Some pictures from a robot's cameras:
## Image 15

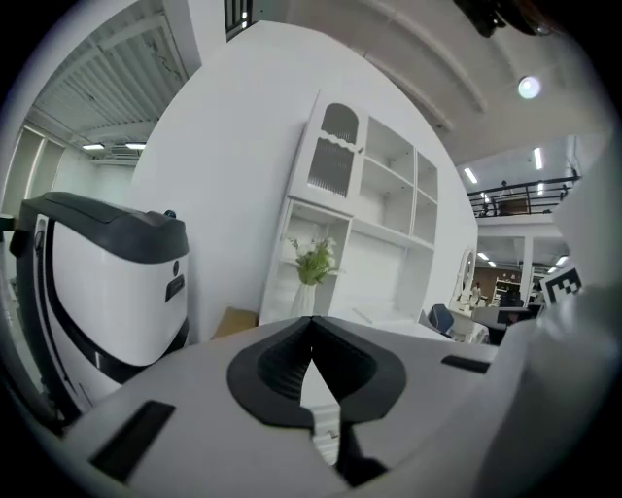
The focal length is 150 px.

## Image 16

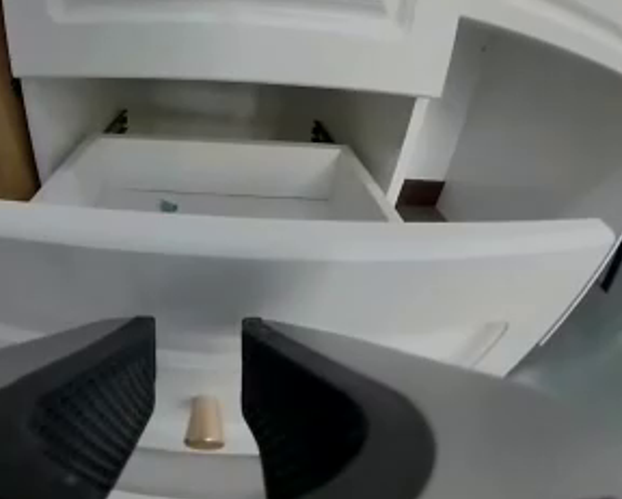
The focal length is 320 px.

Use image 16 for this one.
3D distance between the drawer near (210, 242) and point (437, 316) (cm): 10
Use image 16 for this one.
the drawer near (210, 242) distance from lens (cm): 10
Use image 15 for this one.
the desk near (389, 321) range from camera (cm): 76
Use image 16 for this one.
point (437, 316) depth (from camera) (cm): 14
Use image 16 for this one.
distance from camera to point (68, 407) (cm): 6
